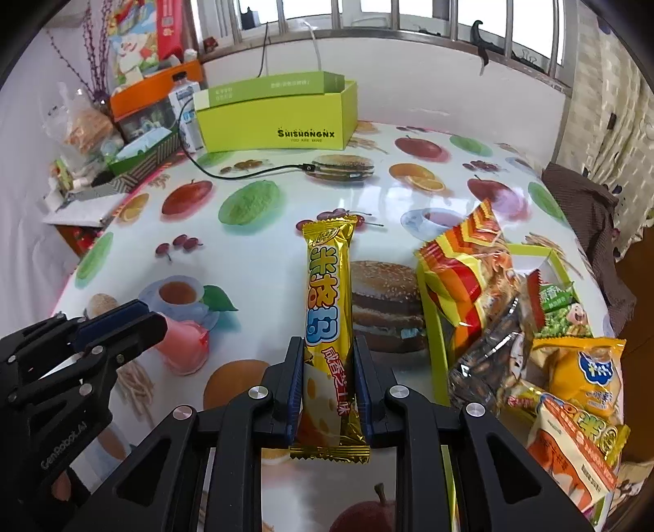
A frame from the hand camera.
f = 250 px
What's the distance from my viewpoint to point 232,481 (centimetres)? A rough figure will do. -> I'd estimate 4 centimeters.
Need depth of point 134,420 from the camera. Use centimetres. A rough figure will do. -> Around 14 centimeters.
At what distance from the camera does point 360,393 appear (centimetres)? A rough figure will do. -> The camera is 9 centimeters from point 360,393.
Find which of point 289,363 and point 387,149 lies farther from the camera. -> Point 387,149.
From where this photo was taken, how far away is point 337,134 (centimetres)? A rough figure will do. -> Roughly 34 centimeters from the viewpoint.
